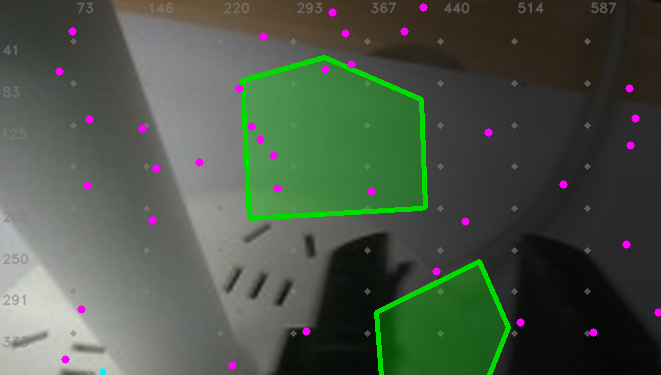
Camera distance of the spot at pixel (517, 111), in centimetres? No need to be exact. 24
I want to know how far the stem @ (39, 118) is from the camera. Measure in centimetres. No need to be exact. 8
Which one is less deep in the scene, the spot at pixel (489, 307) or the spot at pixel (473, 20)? spot at pixel (489, 307)
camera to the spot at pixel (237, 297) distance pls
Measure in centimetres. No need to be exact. 16
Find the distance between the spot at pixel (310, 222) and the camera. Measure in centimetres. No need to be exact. 17
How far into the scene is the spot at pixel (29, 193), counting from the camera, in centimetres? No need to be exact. 9
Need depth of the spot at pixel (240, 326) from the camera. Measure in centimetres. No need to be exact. 15
